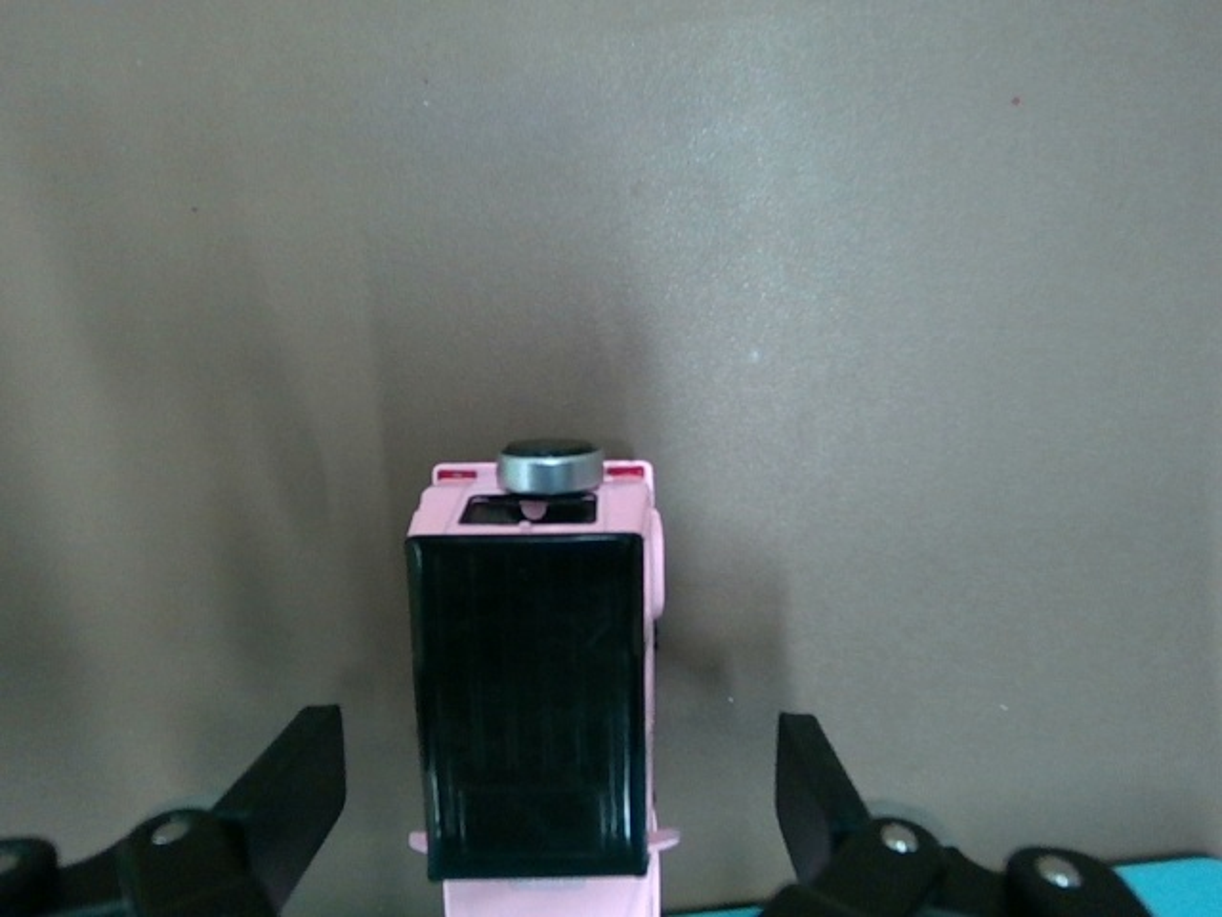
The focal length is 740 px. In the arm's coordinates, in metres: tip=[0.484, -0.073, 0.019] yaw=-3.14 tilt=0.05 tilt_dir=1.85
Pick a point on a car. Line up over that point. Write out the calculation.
Car: pixel (533, 707)
Going straight down, the gripper lands at: (566, 730)
Gap right in the picture: about -0.005 m
Gap up in the picture: about 0.019 m
Picture right, in the arm's axes = (cos(yaw), sin(yaw)) = (cos(-3.14), sin(-3.14)) = (-1.000, -0.002)
Picture up, in the arm's axes = (-sin(yaw), cos(yaw)) = (0.002, -1.000)
Move = gap right * picture right + gap up * picture up = -0.005 * (-1.000, -0.002) + 0.019 * (0.002, -1.000) = (0.005, -0.019) m
Target = tip + move = (0.484, -0.073) + (0.005, -0.019) = (0.489, -0.092) m
Length of the move = sqrt(0.005^2 + (-0.019)^2) = 0.01965 m
Lined up before the move (within 0.02 m)? 0.01965 < 0.02, so yes
